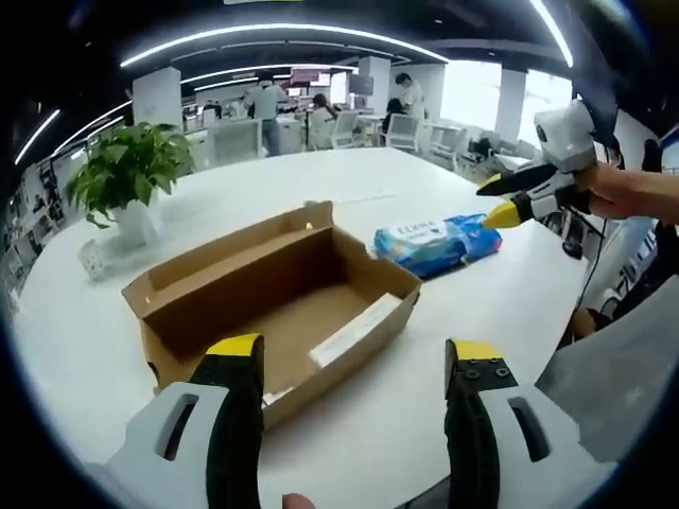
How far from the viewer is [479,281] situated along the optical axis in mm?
363

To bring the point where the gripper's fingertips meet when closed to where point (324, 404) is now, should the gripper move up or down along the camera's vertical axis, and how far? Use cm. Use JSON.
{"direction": "down", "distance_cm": 12.2}

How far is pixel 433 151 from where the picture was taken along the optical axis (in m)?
2.845

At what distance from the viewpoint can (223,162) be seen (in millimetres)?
1560

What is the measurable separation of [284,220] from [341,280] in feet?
0.567

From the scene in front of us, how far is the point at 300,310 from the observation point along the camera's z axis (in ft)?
0.993

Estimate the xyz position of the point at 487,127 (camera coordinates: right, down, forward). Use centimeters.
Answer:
(312.2, -267.3, 385.8)

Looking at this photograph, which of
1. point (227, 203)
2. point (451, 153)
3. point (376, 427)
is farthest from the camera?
point (451, 153)

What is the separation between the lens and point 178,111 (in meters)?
3.297

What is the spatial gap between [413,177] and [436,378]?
725 millimetres

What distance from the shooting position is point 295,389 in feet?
0.491

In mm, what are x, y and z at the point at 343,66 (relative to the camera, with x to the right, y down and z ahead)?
(-171, -5154, 4934)

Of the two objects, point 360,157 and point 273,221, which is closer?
point 273,221

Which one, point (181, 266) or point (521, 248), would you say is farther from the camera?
point (521, 248)

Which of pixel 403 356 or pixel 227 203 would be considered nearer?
pixel 403 356

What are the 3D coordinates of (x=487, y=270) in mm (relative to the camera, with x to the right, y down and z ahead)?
(277, 50, 388)

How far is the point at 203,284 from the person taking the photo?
0.212 metres

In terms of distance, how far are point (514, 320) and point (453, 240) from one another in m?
0.181

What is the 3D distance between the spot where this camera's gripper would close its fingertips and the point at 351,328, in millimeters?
98

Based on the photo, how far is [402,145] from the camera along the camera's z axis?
9.379 feet

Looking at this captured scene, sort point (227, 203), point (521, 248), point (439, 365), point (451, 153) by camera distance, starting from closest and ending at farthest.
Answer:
point (439, 365) → point (521, 248) → point (227, 203) → point (451, 153)

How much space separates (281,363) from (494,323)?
12.44 inches

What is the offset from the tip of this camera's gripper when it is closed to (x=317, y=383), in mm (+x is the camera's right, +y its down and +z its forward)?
(-26, 73, 50)

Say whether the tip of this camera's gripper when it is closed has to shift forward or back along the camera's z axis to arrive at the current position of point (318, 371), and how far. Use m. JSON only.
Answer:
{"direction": "forward", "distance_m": 0.037}

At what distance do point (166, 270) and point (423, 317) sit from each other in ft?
1.390

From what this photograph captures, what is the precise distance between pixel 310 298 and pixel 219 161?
1.759 meters

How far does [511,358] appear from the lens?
23.2 centimetres
